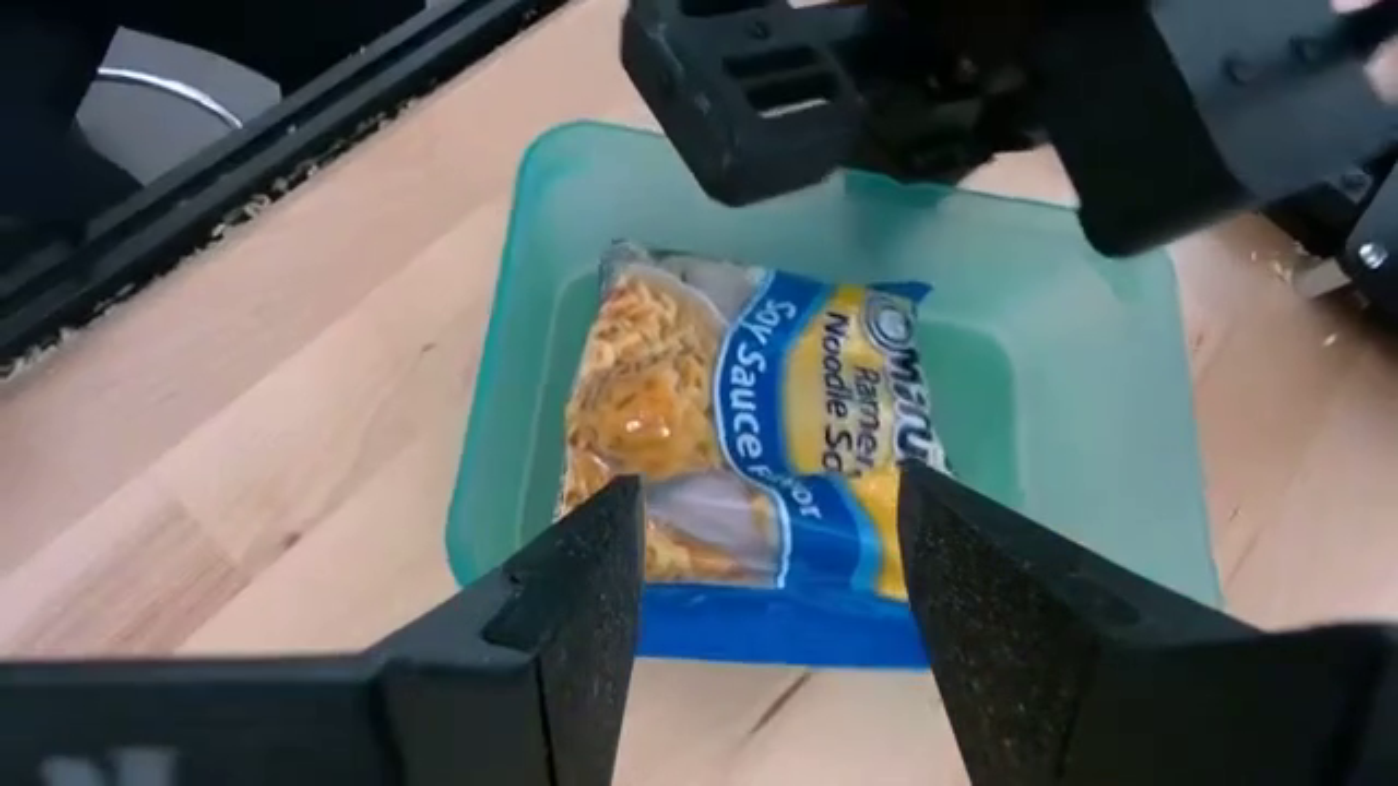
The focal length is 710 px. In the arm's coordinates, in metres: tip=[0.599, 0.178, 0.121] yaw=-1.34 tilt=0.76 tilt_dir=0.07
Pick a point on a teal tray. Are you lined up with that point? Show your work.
Teal tray: at (1093, 394)
Spot straight below the gripper: (671, 600)
Error right in the picture ~ 0.159 m
Error up in the picture ~ 0.079 m
Picture right, in the arm's axes = (cos(yaw), sin(yaw)) = (cos(-1.34), sin(-1.34)) = (0.229, -0.973)
Picture up, in the arm's axes = (-sin(yaw), cos(yaw)) = (0.973, 0.229)
Move = error right * picture right + error up * picture up = 0.159 * (0.229, -0.973) + 0.079 * (0.973, 0.229) = (0.113, -0.137) m
Target = tip + move = (0.599, 0.178) + (0.113, -0.137) = (0.712, 0.041) m
Length of the move = sqrt(0.113**2 + (-0.137)**2) = 0.178 m
Lined up (within 0.02 m)? 0.178 >= 0.02, so no
